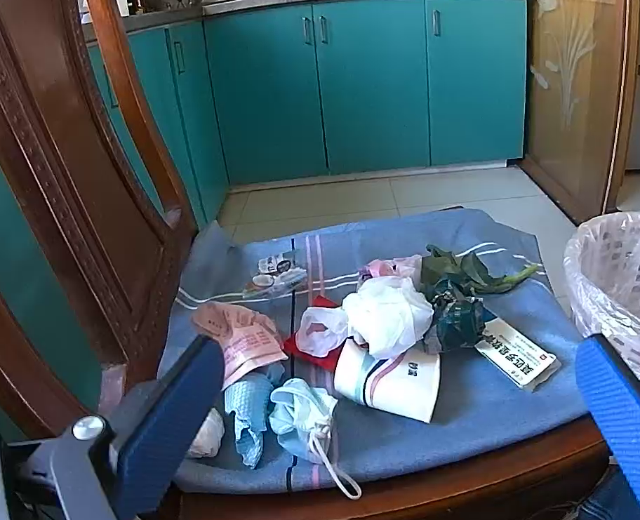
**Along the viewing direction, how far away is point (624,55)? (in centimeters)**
85.9 cm

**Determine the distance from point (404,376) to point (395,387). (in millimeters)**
14 mm

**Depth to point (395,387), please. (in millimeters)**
339 mm

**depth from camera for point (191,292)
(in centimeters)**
53.6 cm

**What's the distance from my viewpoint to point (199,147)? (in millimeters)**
1438 mm

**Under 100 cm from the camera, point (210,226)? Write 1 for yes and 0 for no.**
1

